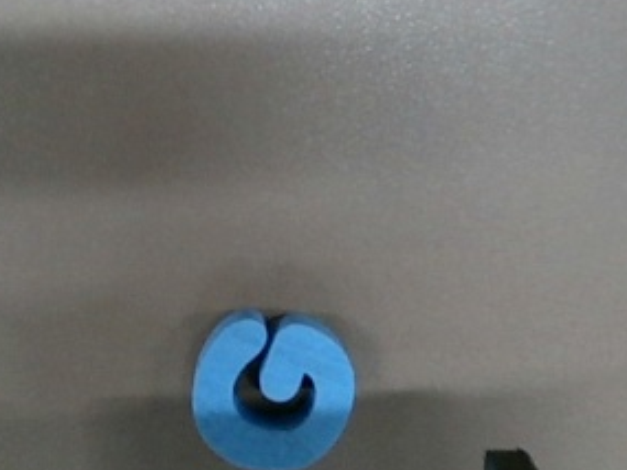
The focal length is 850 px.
### I'd like the distance from the camera to the blue curled letter at (276, 389). In inches, please. No need to be exact. Format: JSON
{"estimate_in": 6}

### Let me know the depth of pixel (203, 77). In inches, please. No need to be exact. Format: JSON
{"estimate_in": 6}

### How far off is the blue curled letter at (276, 389) from pixel (5, 312) (inches)? No need to be exact. Format: JSON
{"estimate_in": 2}

### What's the camera depth reading for pixel (366, 159) (inches)? No need to be exact. Format: JSON
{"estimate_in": 6}

### dist pixel (537, 161) to pixel (313, 99) (inches)? No need to be exact. Format: JSON
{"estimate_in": 2}

